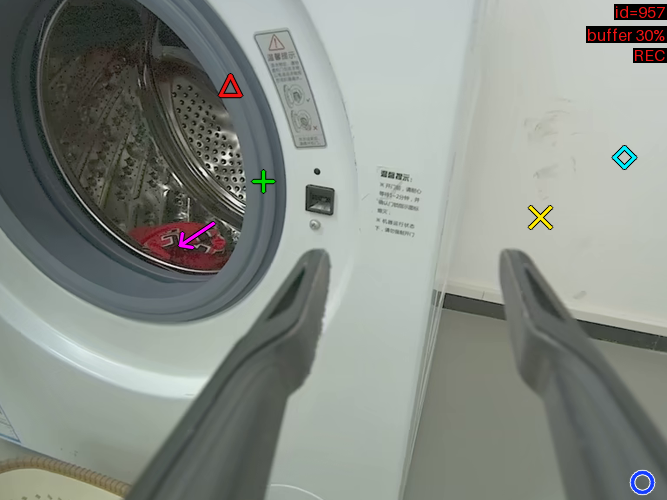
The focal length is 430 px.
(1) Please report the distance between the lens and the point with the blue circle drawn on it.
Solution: 53 millimeters.
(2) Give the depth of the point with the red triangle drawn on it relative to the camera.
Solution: 322 millimeters.
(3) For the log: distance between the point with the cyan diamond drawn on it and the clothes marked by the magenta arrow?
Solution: 788 millimeters.
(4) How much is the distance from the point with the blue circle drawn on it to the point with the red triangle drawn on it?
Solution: 330 millimeters.
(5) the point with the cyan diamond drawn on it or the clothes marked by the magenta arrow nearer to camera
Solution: The clothes marked by the magenta arrow.
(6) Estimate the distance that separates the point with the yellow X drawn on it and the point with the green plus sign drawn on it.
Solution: 706 millimeters.
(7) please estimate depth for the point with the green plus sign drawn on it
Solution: 351 millimeters.
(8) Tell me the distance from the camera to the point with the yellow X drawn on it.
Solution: 855 millimeters.
